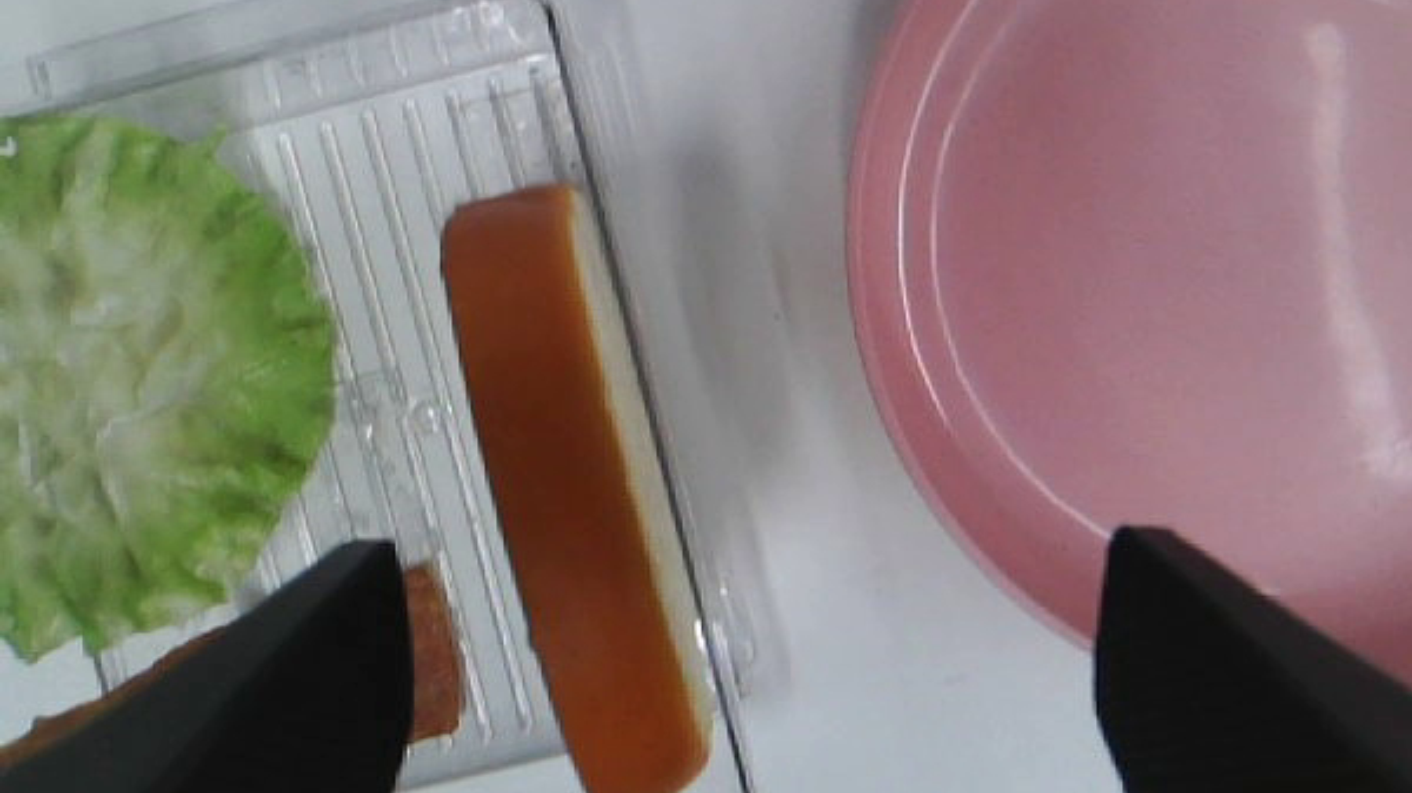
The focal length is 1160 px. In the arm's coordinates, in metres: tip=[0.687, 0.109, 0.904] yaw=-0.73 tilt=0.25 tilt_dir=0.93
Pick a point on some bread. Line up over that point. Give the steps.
Bread: pixel (577, 507)
Going straight down, the gripper lands at: (750, 357)
Error right in the image: about -0.023 m
Error up in the image: about 0.001 m
Image right, in the arm's axes = (cos(yaw), sin(yaw)) = (cos(-0.73), sin(-0.73)) = (0.745, -0.667)
Image up, in the arm's axes = (-sin(yaw), cos(yaw)) = (0.667, 0.745)
Move = error right * image right + error up * image up = -0.023 * (0.745, -0.667) + 0.001 * (0.667, 0.745) = (-0.016, 0.016) m
Target = tip + move = (0.687, 0.109) + (-0.016, 0.016) = (0.671, 0.125) m
Length of the move = sqrt((-0.016)^2 + 0.016^2) = 0.023 m
Lined up to begin with (within 0.02 m)? 0.023 >= 0.02, so no
